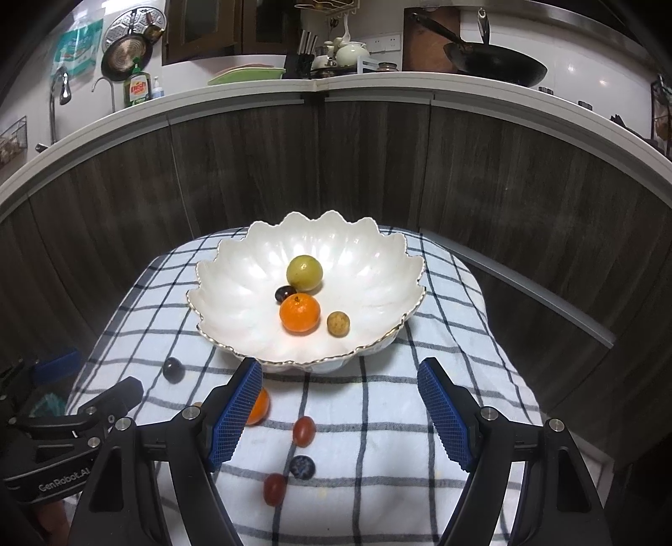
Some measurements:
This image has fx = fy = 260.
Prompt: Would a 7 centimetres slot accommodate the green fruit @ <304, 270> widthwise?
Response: Yes

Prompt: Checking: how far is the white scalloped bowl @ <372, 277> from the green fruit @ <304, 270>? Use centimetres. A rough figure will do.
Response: Estimated: 10 centimetres.

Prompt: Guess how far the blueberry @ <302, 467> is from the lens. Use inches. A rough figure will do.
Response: I'd say 7 inches.

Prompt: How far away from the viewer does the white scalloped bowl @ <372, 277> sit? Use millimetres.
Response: 360 millimetres.

